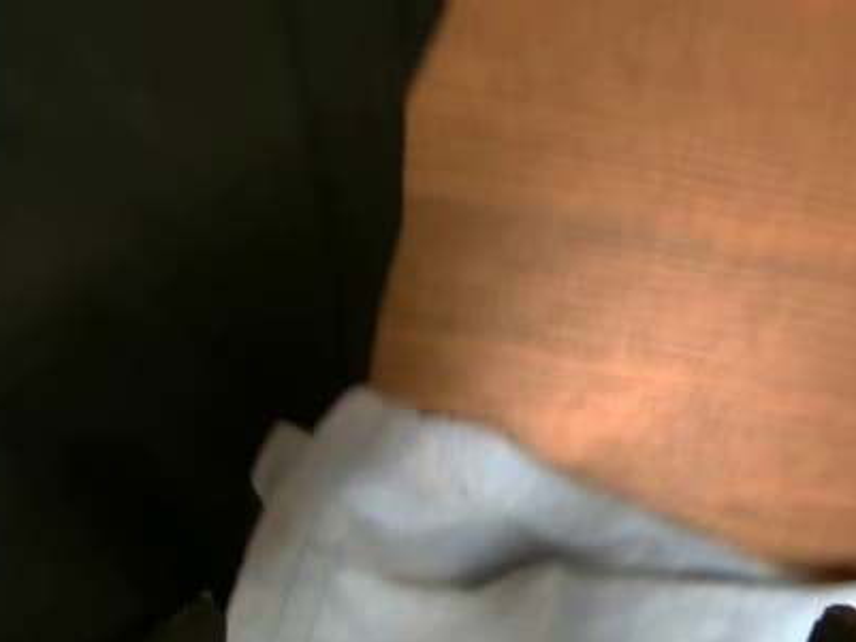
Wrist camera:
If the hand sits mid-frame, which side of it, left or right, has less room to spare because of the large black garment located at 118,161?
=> left
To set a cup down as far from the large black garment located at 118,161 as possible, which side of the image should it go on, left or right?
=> right
